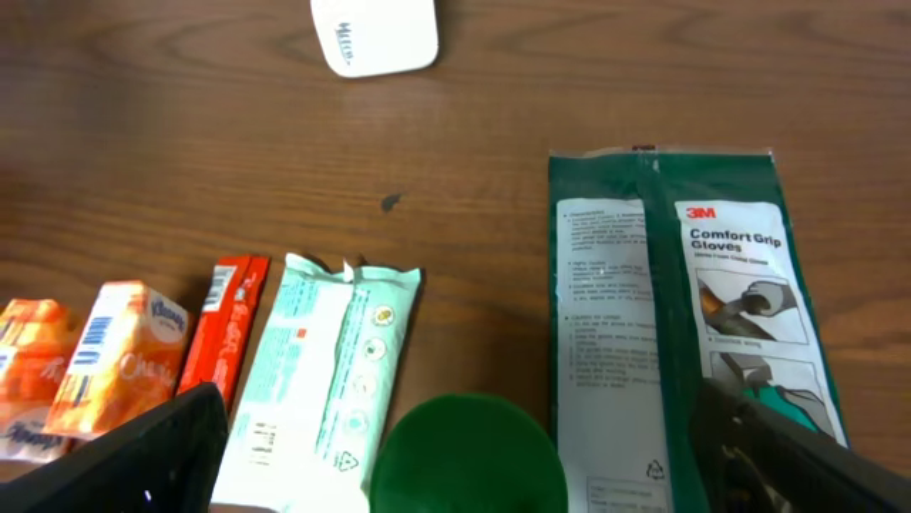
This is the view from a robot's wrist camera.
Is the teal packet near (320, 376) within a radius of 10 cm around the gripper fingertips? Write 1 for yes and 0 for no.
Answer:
0
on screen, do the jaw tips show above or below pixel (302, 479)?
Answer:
above
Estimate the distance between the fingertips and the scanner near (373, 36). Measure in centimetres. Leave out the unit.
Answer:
32.1
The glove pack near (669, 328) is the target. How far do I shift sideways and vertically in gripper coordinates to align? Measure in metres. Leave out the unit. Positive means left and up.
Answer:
(-0.111, -0.061)
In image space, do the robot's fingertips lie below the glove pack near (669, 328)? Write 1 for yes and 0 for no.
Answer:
1
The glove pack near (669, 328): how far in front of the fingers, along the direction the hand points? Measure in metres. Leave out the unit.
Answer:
0.128
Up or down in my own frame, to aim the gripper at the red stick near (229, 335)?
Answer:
down
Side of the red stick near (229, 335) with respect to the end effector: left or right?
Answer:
left
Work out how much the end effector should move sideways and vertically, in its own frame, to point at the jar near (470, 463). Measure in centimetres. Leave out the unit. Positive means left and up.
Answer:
(-0.6, -5.5)
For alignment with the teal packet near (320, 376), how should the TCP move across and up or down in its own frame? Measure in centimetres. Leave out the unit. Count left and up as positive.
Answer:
(6.7, -8.3)
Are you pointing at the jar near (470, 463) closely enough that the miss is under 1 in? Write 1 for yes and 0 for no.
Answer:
0
